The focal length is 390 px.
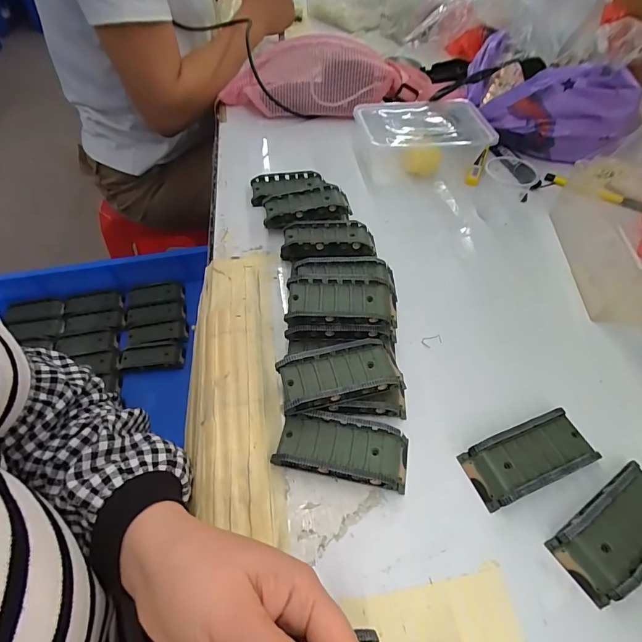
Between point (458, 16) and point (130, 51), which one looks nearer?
point (130, 51)

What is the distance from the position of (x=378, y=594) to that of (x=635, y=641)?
0.154 meters

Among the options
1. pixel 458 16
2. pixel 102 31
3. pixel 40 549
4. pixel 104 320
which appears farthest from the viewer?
pixel 458 16

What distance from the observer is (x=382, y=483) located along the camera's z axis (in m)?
0.272

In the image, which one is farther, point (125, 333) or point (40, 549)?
point (125, 333)

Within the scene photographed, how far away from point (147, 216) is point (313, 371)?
0.723m

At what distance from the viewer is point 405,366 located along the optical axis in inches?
13.79

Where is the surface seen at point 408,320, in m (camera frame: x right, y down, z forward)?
(0.083, 0.000, 0.372)

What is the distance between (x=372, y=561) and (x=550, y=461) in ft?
0.498

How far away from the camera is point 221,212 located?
0.476 metres

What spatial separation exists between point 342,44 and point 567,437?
611mm

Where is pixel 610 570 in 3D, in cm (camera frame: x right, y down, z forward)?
(18.5, 15.9, 24.8)

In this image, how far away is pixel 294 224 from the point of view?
1.417ft

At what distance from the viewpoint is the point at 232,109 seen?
638 mm

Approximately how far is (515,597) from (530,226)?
376mm

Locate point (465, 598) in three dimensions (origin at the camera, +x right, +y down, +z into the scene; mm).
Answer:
(92, 176, 247)

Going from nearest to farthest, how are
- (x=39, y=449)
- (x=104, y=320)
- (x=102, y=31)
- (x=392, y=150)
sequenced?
(x=39, y=449)
(x=392, y=150)
(x=102, y=31)
(x=104, y=320)

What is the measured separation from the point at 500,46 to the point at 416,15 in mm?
352

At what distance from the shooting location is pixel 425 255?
45.5 cm

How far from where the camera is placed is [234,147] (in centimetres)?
65.3

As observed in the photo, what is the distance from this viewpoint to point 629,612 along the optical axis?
0.243m

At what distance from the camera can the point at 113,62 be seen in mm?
618
